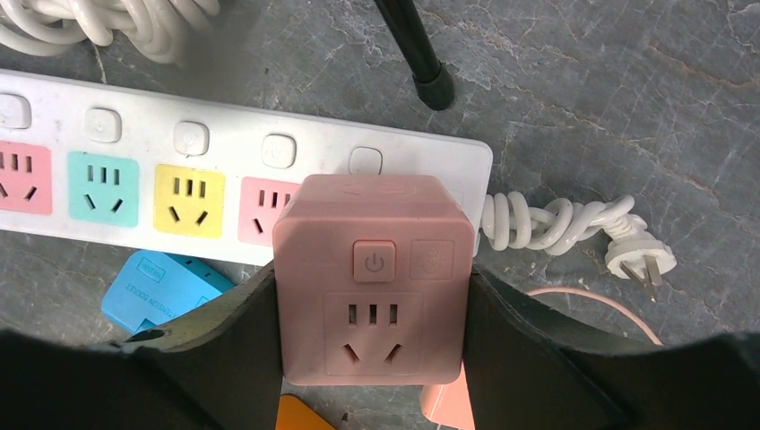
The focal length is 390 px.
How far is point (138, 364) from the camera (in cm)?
5.0
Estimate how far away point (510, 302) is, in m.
0.095
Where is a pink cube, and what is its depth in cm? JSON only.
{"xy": [374, 269], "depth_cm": 11.3}
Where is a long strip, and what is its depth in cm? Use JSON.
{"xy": [134, 134], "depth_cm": 18.2}
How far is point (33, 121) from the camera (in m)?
0.180
